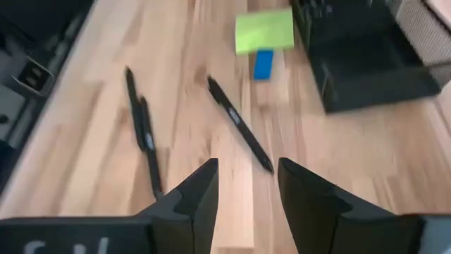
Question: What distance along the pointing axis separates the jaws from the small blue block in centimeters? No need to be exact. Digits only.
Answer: 19

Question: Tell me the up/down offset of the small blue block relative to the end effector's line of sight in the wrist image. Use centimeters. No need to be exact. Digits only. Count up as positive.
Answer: 3

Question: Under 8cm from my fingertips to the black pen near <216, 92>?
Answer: no

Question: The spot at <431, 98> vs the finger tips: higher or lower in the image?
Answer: higher

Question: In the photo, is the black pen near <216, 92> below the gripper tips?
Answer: no

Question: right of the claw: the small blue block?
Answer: yes

